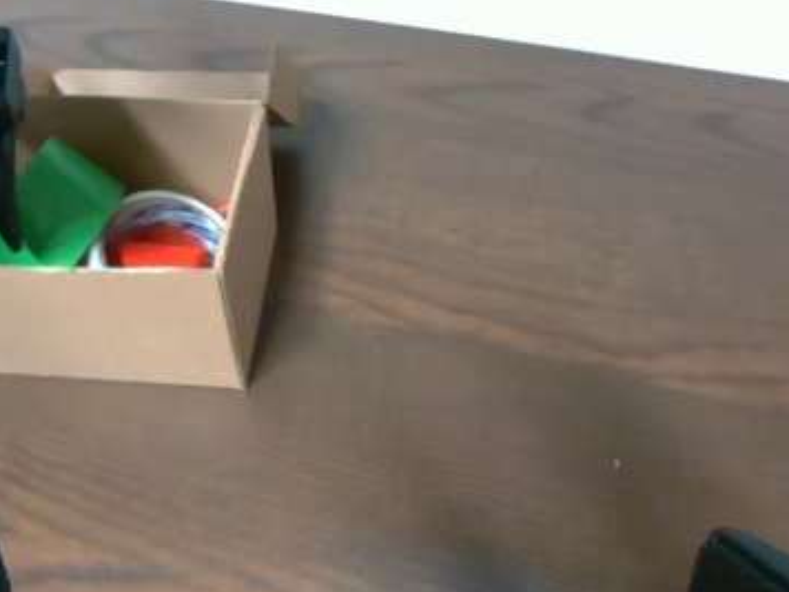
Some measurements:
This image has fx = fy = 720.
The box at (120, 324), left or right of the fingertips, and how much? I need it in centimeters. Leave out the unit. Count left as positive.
+11.5
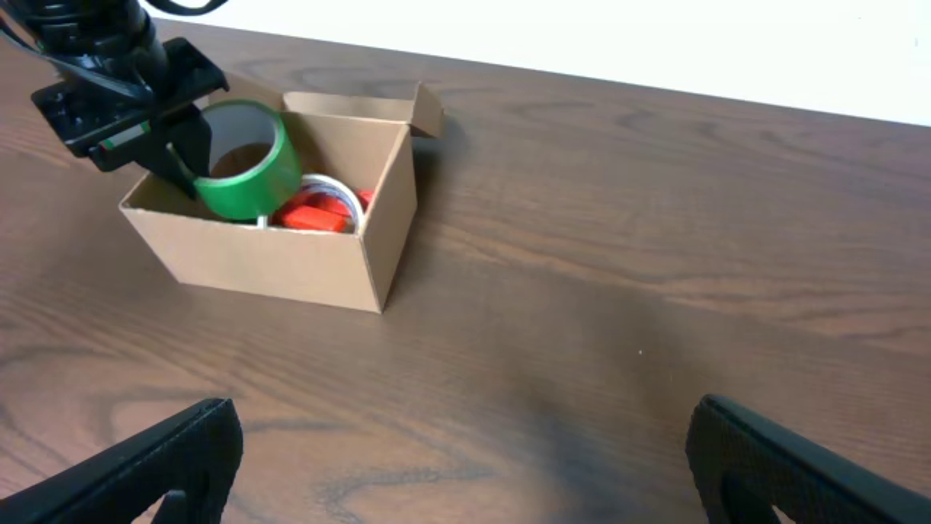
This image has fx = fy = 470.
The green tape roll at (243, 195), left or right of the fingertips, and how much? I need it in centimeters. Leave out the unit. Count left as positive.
+16.8
